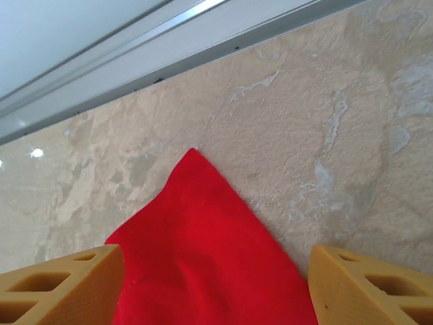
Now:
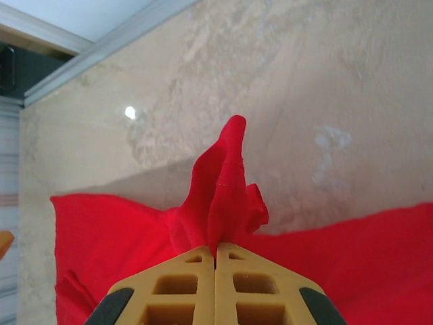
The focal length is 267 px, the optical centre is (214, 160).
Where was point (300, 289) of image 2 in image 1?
on the gripper
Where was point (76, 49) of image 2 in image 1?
out of view
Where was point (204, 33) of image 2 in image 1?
[87, 180]
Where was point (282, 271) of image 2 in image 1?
on the gripper
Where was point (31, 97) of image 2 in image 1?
out of view
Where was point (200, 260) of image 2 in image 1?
on the gripper
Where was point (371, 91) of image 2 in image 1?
out of view
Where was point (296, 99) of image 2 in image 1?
out of view
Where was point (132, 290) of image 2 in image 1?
on the gripper
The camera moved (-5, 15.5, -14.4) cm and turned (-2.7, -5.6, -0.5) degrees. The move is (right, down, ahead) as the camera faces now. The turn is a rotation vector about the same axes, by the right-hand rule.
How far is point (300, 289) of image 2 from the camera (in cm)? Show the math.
Match in image 1: it moves with the camera, so can't triangulate
Depth by eye ≈ 6.3 cm
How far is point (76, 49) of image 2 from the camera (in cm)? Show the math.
Match in image 1: out of view, so can't triangulate
Depth by eye ≈ 59.6 cm
